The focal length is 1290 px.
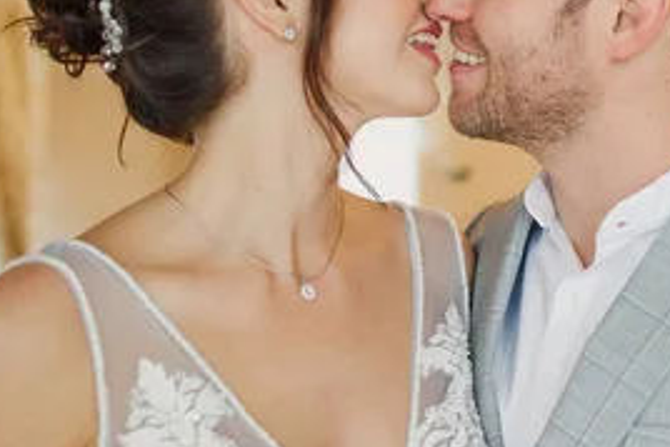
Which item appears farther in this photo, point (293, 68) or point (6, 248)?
point (6, 248)

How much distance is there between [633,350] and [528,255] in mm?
385

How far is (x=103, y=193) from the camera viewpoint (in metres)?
5.03

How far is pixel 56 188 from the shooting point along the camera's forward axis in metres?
4.99

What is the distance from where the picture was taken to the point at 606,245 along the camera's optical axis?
165cm

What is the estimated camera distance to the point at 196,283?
1629mm

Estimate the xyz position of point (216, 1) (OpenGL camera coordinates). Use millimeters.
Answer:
(-150, 282, -1631)

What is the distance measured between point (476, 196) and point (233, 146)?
6.06 metres

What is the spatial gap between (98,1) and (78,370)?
1.60 feet

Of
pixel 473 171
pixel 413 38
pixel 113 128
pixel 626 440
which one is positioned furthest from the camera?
pixel 473 171

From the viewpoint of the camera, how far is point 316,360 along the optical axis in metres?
1.67

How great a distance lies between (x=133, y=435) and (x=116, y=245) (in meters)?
0.24

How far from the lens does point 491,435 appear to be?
5.61 ft

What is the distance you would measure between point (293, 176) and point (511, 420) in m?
0.43

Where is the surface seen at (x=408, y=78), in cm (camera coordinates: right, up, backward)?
(10, 19, -169)

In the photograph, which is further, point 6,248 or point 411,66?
point 6,248

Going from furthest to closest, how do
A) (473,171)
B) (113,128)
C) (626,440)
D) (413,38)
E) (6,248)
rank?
(473,171)
(113,128)
(6,248)
(413,38)
(626,440)

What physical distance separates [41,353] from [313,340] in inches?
14.6

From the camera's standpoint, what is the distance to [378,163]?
25.0 ft

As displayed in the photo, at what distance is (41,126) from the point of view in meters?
4.59

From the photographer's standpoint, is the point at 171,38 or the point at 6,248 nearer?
the point at 171,38

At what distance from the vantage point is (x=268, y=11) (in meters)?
1.62

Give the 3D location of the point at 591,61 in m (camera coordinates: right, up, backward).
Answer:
(0.34, 0.22, -1.68)
